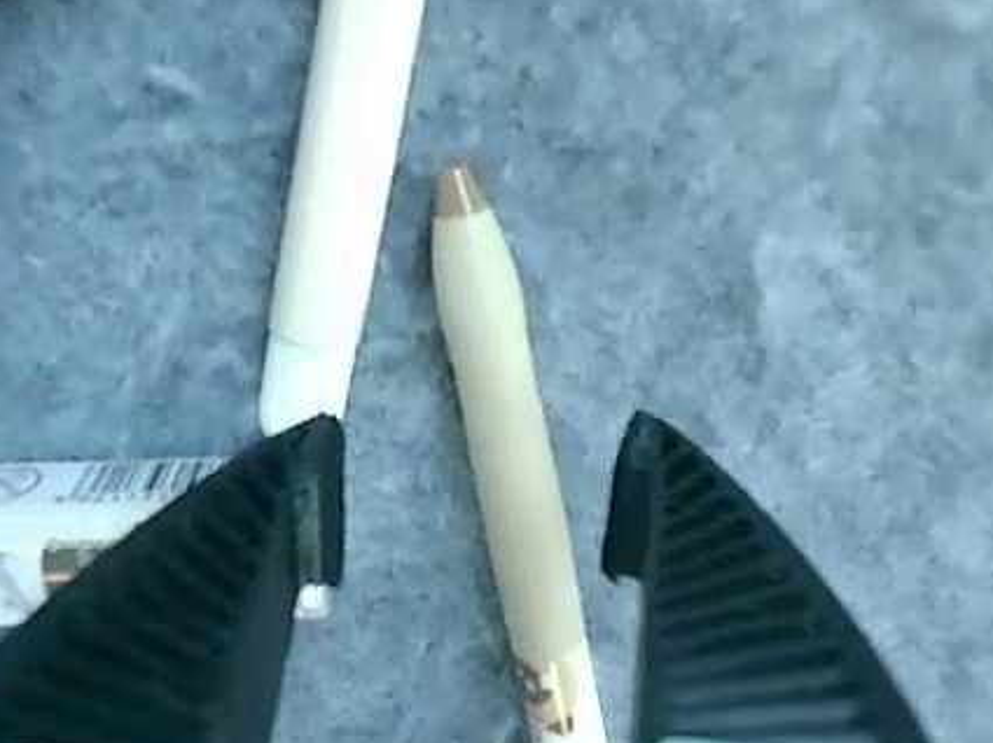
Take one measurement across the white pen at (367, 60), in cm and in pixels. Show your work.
True size ≈ 1.2 cm
Endpoints: (314, 50), (413, 69)
Size in the image = √((413 − 314)² + (69 − 50)²) = 101 px
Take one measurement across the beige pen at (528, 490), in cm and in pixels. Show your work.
True size ≈ 1.1 cm
Endpoints: (480, 500), (560, 484)
Size in the image = √((560 − 480)² + (500 − 484)²) = 82 px
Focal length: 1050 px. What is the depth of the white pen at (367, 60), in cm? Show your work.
Distance = focal length × true size ÷ size in the image = 1050 × 1.2 ÷ 101 = 12.5 cm
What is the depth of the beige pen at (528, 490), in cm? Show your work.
Distance = focal length × true size ÷ size in the image = 1050 × 1.1 ÷ 82 = 14.1 cm
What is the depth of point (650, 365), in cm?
14.3
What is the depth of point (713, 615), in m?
0.094
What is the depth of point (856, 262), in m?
0.140
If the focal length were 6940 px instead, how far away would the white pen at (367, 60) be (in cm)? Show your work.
Distance = focal length × true size ÷ size in the image = 6940 × 1.2 ÷ 101 = 82.5 cm
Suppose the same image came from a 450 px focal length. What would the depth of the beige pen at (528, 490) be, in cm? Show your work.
Distance = focal length × true size ÷ size in the image = 450 × 1.1 ÷ 82 = 6.0 cm
